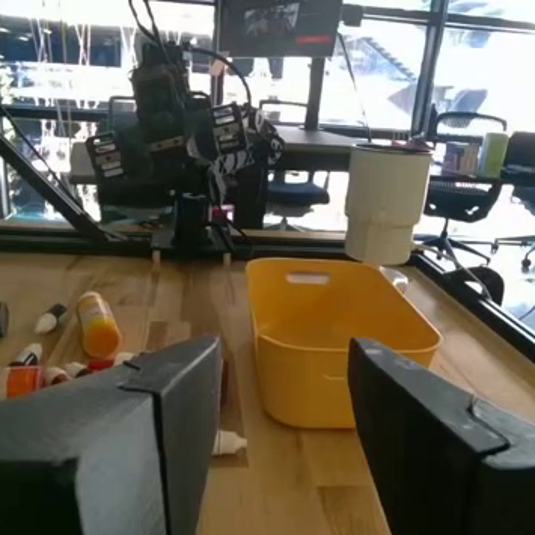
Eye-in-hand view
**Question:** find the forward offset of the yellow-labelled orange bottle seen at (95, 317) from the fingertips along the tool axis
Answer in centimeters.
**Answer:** 32.6 centimeters

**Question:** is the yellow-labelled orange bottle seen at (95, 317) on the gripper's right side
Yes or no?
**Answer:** no

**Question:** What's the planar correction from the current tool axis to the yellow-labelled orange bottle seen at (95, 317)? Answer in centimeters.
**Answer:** left by 15.4 centimeters, down by 14.9 centimeters

